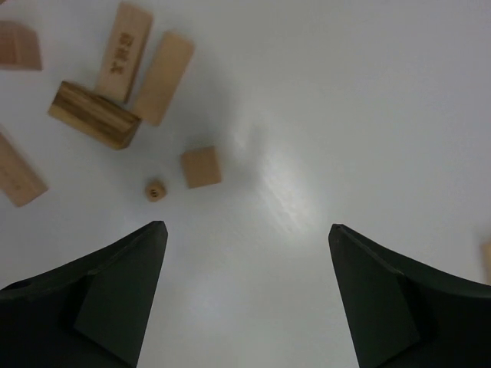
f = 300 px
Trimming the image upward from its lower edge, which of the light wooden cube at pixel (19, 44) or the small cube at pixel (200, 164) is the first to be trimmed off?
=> The small cube.
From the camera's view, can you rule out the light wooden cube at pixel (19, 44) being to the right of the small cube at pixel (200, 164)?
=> Yes.
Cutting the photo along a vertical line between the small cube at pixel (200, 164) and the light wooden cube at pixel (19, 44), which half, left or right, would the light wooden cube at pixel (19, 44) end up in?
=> Left.
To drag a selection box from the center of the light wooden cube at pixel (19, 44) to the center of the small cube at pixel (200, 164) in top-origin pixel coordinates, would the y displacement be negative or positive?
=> Positive.
